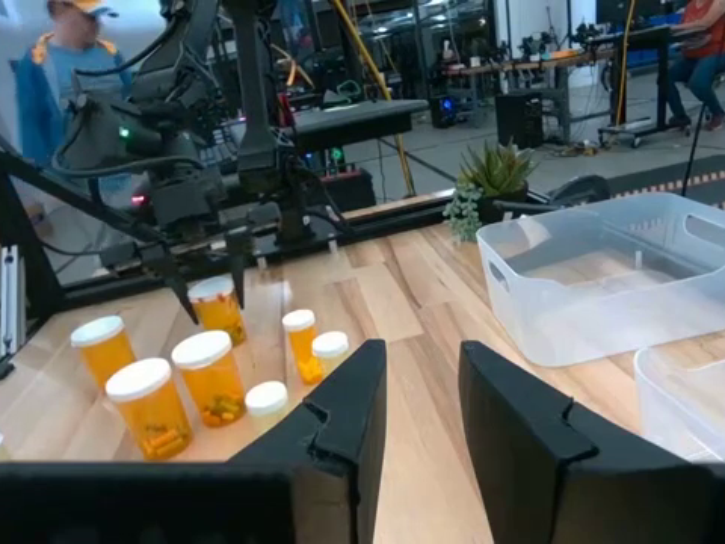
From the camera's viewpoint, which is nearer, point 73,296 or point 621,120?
point 73,296

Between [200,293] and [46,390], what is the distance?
7.56 inches

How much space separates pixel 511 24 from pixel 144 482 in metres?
5.012

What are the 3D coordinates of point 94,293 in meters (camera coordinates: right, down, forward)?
(-0.386, 0.032, 0.715)

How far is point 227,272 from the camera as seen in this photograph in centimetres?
51.7

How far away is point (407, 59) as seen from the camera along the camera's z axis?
4428 mm

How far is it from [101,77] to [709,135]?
16.073ft

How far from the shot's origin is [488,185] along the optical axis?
63.5cm

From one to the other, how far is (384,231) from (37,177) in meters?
0.470

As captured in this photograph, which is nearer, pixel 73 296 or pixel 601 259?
pixel 601 259

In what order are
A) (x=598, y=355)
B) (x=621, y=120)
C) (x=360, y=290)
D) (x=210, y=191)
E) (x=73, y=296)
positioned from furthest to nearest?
(x=621, y=120), (x=73, y=296), (x=360, y=290), (x=210, y=191), (x=598, y=355)

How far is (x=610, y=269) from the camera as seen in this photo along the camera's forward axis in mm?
495

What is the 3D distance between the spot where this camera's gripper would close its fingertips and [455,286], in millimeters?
444

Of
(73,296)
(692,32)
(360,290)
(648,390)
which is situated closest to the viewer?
(648,390)

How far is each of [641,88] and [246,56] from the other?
5.134 metres

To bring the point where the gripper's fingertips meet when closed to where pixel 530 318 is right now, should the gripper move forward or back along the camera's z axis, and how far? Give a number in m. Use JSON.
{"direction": "forward", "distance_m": 0.256}

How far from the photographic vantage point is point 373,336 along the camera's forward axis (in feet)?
1.565

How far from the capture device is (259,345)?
508 millimetres

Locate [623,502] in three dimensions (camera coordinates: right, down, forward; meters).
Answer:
(0.026, 0.023, 0.046)

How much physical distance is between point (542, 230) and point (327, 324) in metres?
0.247

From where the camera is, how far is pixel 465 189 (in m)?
0.659

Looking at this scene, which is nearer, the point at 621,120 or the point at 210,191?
the point at 210,191

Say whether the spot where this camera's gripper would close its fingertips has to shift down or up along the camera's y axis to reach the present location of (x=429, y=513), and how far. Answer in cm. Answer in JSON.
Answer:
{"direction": "down", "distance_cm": 11.9}

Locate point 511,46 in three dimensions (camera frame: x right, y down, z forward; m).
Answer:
(1.356, -2.055, 4.353)

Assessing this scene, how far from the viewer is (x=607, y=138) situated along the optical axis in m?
4.366

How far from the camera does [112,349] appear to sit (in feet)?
1.405

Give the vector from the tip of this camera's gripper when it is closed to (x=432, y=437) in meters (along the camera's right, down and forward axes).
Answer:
(0.033, 0.095, 0.223)
